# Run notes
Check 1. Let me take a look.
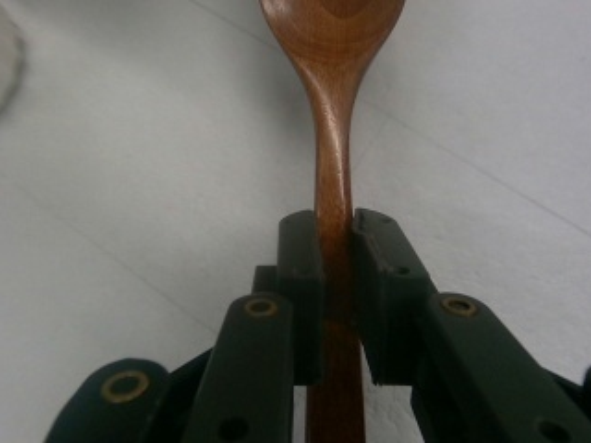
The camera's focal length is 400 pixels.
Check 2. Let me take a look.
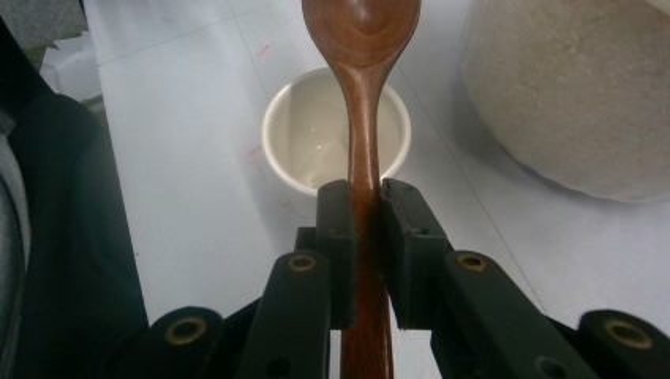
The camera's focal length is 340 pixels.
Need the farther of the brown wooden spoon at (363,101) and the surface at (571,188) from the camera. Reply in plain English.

The surface at (571,188) is more distant.

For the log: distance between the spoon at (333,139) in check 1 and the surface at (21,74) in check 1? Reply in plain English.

Around 12.6 centimetres.

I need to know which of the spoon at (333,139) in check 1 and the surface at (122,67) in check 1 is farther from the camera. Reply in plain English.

Farther: the surface at (122,67) in check 1

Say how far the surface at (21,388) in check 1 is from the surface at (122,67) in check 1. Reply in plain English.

It comes to 11.6 centimetres.

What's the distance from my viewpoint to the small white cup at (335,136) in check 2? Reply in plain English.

It's roughly 20.0 centimetres from the lens.

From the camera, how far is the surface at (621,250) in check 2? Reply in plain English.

The surface at (621,250) in check 2 sits about 18.7 centimetres away.

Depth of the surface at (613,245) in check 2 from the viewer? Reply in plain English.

The depth is 18.8 centimetres.

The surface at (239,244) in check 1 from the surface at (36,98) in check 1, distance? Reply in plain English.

Roughly 9.4 centimetres in a straight line.

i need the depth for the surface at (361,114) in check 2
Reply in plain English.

The depth is 10.3 centimetres.

